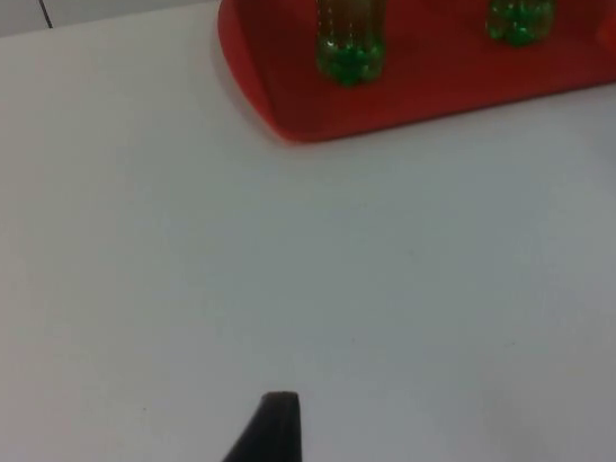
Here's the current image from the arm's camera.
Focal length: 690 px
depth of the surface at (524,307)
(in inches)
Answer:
approx. 18.5 in
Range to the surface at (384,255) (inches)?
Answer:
approx. 19.8 in
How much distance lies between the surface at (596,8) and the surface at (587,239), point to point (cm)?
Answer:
approx. 28.7 cm
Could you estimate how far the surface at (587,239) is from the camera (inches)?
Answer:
approx. 19.9 in
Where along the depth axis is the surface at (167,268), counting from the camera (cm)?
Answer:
approx. 50.3 cm
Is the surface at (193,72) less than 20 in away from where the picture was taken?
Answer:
no
